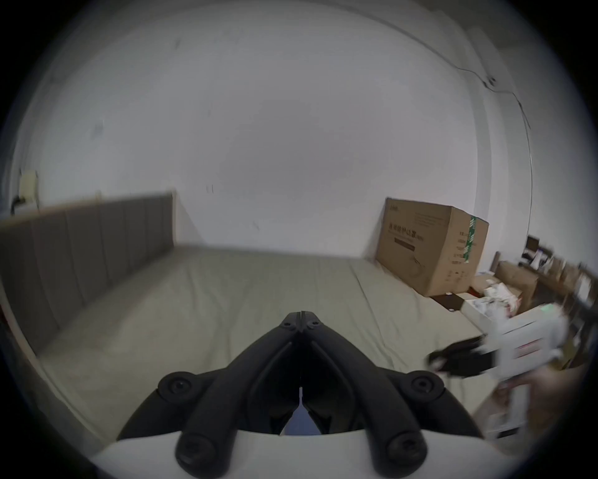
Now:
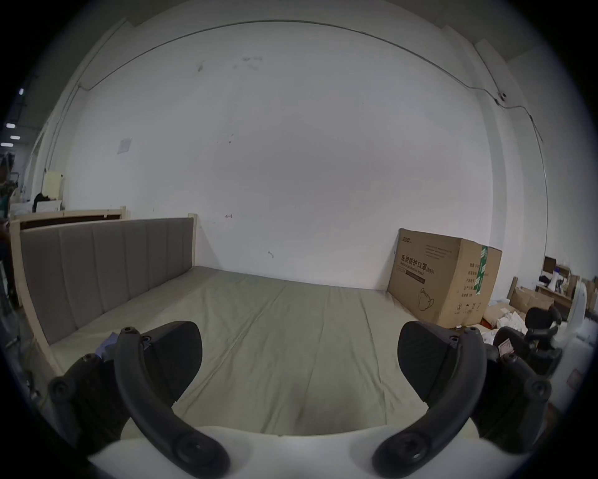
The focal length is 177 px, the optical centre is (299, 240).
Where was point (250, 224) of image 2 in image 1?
[232, 195]
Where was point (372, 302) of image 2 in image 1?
[363, 271]
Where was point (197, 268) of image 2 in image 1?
[179, 245]
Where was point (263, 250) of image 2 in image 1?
[248, 222]
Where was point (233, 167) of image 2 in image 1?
[213, 137]
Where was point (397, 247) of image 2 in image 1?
[384, 216]
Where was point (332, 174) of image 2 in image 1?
[318, 141]
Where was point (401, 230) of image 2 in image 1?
[388, 199]
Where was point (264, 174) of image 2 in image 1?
[246, 141]
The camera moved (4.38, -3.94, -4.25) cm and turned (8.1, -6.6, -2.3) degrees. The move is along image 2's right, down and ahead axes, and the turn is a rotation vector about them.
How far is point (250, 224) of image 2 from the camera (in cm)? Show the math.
Same point in image 1: (232, 195)
Lens distortion: small
Corrected for the turn = (232, 195) rotated by (-8.1, 6.6, 2.3) degrees = (257, 220)
Parallax in x = 257 - 250 = 7 px, too small to triangulate
Depth ≈ 117.7 cm
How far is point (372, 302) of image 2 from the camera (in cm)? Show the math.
Same point in image 1: (363, 271)
Lens distortion: too large to triangulate
Depth ≈ 100.4 cm
